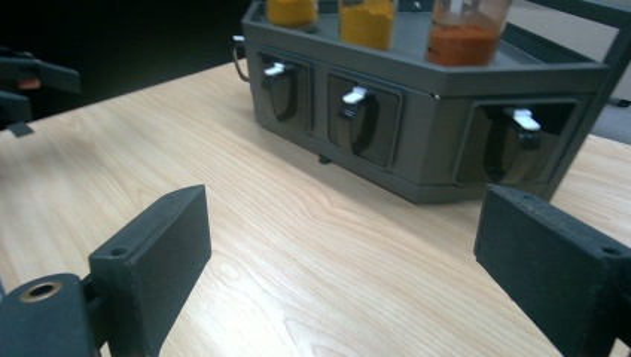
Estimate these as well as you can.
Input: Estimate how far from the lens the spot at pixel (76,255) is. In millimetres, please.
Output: ~285 mm
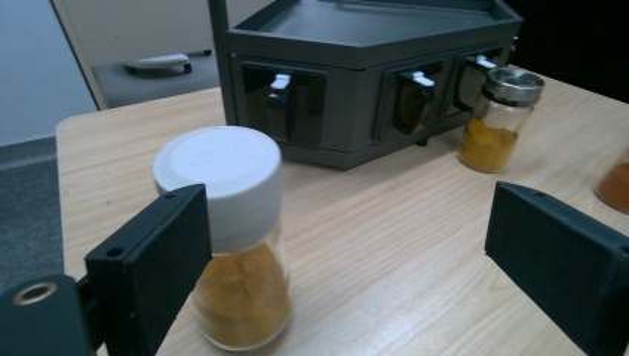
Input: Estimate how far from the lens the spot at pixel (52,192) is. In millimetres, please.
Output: ~1229 mm
